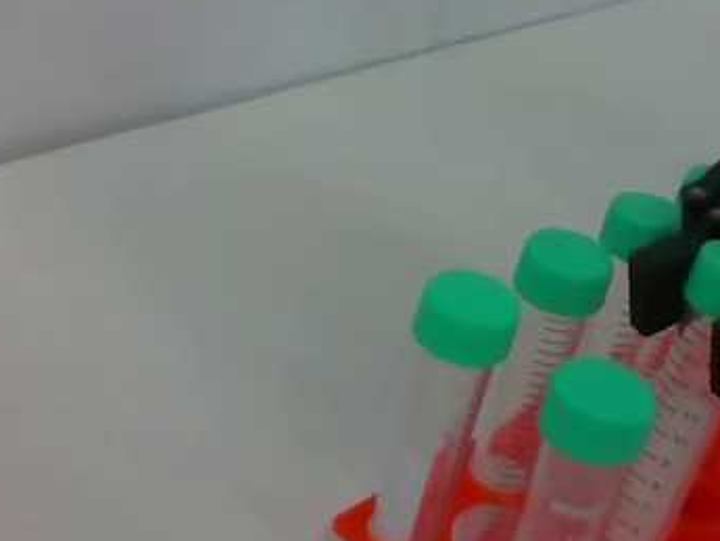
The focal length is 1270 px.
Say which is more distant from the camera: the surface at <585, 326> or the surface at <710, 30>.
the surface at <710, 30>

Report the depth value at the surface at <63, 335>.
408 mm

How much further from the lens than the surface at <696, 308> is the surface at <55, 99>?
237 mm

Next: the surface at <570, 291> or the surface at <34, 209>, which is closer to the camera?
the surface at <570, 291>

how far between the surface at <696, 308> and the surface at <570, 291>
28 mm

